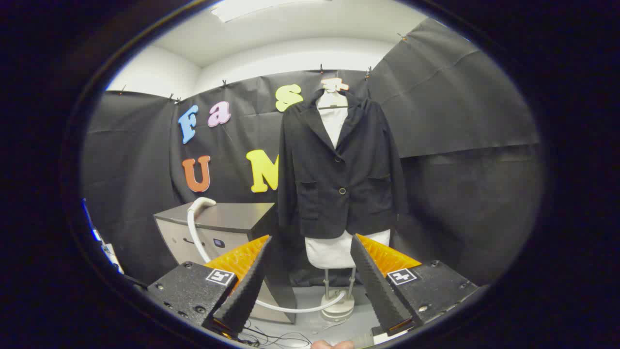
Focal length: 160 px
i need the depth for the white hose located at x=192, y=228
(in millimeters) around 351mm
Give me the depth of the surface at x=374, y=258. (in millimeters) around 100mm
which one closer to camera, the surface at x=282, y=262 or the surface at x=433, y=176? the surface at x=433, y=176
